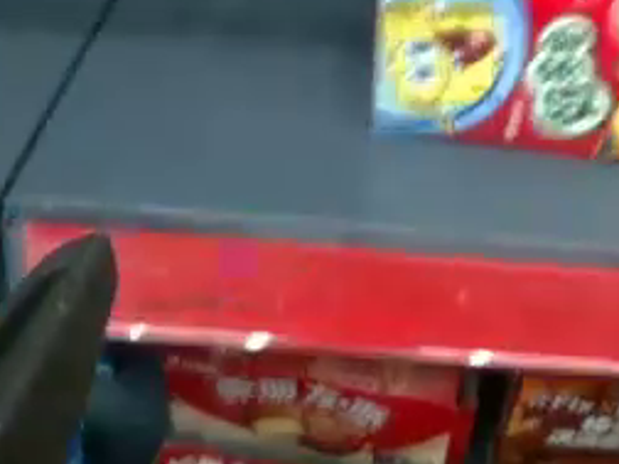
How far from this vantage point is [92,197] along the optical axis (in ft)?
1.03

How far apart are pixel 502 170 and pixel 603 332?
0.08 m

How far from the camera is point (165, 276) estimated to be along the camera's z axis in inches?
12.82

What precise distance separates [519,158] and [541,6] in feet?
0.22

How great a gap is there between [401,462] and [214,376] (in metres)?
0.21

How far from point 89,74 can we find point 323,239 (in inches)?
5.39

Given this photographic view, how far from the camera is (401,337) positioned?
0.33 metres

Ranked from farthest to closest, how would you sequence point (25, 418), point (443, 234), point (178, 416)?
point (178, 416), point (443, 234), point (25, 418)

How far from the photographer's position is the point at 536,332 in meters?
0.32

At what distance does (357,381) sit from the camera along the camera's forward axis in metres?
0.68

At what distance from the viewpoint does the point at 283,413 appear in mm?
732

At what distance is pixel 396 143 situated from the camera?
13.46 inches

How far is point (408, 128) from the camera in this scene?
1.132 feet

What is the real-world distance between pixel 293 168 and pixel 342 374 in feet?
1.20

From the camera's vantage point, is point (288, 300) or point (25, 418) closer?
point (25, 418)

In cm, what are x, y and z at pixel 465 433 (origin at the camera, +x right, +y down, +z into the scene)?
(14.0, 18.1, 71.0)

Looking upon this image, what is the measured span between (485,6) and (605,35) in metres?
0.05

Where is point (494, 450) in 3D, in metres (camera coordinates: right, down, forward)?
(0.167, 0.197, 0.705)

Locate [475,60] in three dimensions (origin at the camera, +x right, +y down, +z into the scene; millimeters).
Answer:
(66, -68, 319)

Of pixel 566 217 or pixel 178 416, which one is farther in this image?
pixel 178 416

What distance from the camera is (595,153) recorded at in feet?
1.10

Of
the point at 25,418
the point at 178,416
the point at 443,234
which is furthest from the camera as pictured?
the point at 178,416

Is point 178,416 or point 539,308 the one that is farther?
point 178,416
